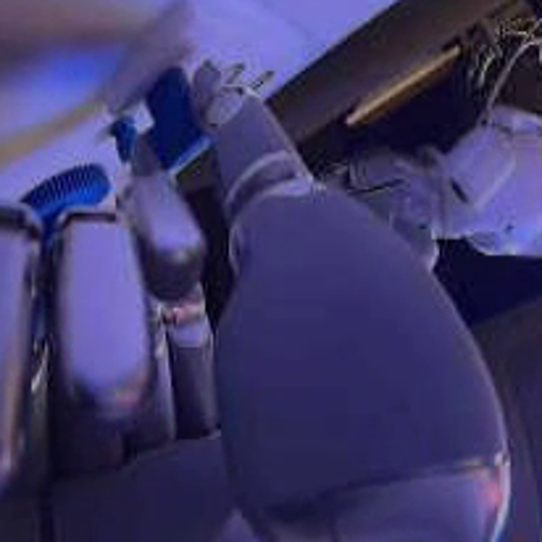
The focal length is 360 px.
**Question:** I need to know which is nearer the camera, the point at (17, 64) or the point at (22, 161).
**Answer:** the point at (17, 64)

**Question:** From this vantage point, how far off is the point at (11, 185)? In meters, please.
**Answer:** 0.136 metres

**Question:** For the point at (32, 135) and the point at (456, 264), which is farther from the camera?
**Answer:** the point at (456, 264)

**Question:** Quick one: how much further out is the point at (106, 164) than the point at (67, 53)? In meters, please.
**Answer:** 0.108 metres

